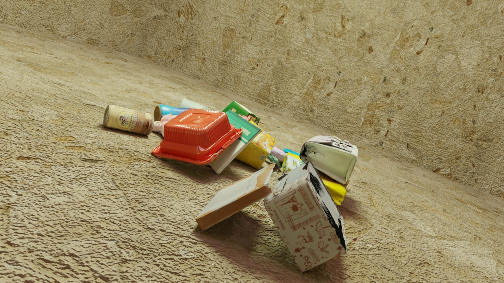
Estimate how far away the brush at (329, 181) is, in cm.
112.8
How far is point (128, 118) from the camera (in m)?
0.901
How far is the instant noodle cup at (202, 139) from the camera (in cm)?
85.4
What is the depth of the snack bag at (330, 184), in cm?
97.5
